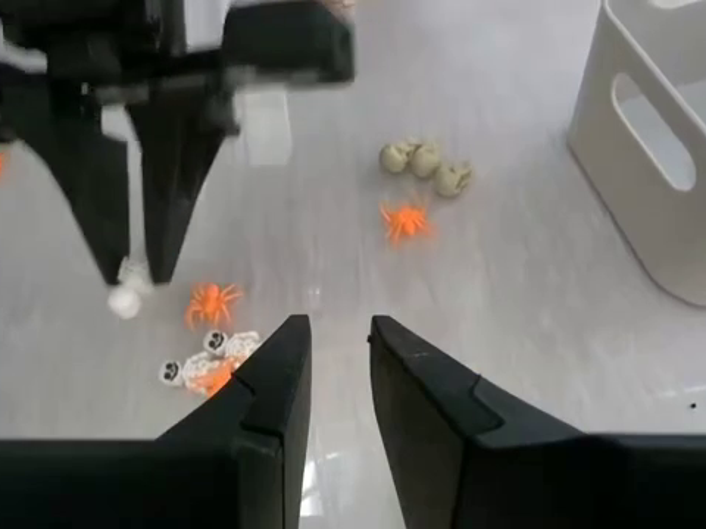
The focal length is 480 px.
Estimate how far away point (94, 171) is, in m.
0.20
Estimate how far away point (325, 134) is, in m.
0.30
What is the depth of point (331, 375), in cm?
22.5
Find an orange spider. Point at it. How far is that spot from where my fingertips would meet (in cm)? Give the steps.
Where the fingertips would meet: at (352, 344), depth: about 10.9 cm
Orange spider: at (406, 221), depth: about 25.5 cm
Forward = object depth - fingertip depth = 25.5 - 10.9 = 14.6 cm
Right of the fingertips: about 4.3 cm
Down from the fingertips: about -4.1 cm
Straight-line distance = sqrt(forward^2 + right^2 + down^2) = sqrt(14.6^2 + 4.3^2 + (-4.1)^2) = 15.8 cm
